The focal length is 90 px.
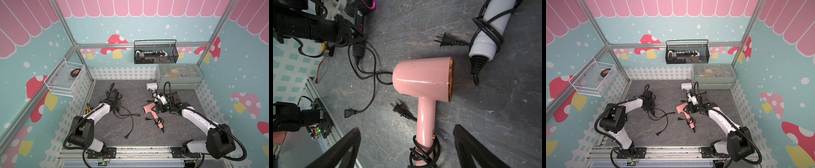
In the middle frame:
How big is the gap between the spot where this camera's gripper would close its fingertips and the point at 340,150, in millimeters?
55

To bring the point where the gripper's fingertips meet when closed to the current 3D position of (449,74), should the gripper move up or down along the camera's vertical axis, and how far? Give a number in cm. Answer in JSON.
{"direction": "up", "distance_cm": 6.0}

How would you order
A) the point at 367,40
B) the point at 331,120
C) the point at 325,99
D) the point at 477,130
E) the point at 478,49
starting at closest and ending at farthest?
the point at 478,49 → the point at 477,130 → the point at 367,40 → the point at 331,120 → the point at 325,99

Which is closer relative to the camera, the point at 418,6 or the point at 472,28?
the point at 472,28

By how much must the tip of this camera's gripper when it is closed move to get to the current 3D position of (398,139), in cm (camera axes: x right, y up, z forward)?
(-1.8, -8.7, 14.4)

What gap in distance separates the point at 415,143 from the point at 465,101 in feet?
0.402

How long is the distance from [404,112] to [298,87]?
71.9cm

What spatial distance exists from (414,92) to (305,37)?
299 millimetres

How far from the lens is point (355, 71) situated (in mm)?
361

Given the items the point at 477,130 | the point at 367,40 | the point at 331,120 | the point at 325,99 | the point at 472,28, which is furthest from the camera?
the point at 325,99

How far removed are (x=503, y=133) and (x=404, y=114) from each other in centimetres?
18.1

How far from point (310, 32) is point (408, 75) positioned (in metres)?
0.272

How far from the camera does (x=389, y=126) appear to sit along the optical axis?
0.844ft

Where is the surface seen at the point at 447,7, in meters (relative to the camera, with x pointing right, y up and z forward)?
(0.104, 0.167, 0.229)

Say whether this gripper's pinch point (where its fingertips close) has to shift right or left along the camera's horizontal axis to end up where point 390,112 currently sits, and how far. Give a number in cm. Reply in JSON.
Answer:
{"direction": "left", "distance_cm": 4.3}

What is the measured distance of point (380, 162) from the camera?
0.254 metres

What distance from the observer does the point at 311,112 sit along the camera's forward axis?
0.383 m

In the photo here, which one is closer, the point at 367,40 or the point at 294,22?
the point at 294,22

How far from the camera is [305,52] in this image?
0.529 metres

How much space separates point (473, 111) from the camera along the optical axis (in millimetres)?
177

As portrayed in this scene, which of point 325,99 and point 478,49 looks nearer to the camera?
point 478,49

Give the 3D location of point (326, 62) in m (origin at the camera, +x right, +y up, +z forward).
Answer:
(-0.418, 0.095, 0.496)

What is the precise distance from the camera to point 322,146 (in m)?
0.392

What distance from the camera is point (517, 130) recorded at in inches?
5.83

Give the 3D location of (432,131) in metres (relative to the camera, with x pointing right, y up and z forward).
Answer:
(0.049, -0.086, 0.172)

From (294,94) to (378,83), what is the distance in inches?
25.00

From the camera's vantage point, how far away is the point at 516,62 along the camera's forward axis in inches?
6.26
